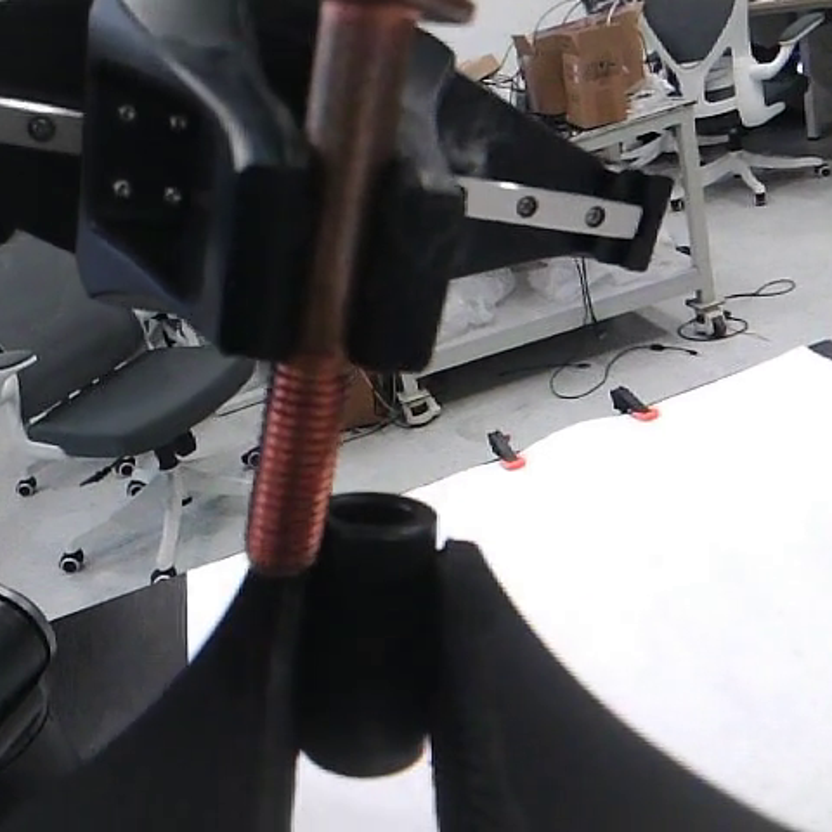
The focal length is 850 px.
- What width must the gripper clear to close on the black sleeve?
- 17 millimeters
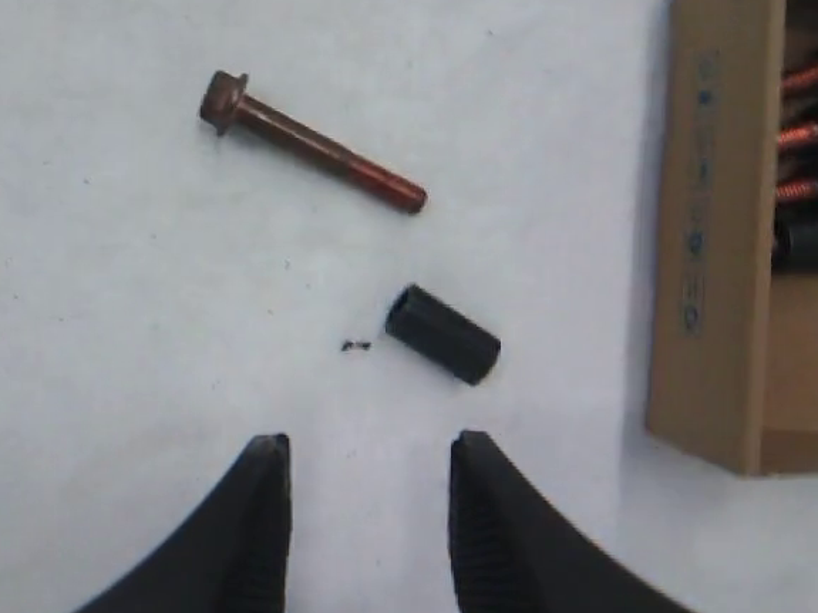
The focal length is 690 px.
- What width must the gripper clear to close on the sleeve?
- 18 millimeters
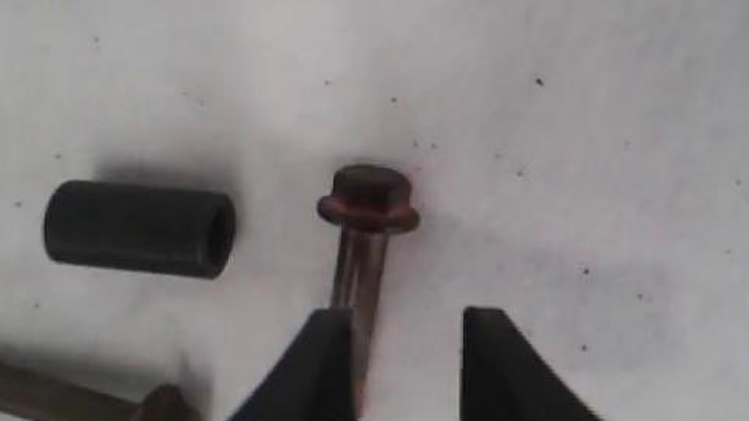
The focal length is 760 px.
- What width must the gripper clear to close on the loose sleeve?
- 18 millimeters
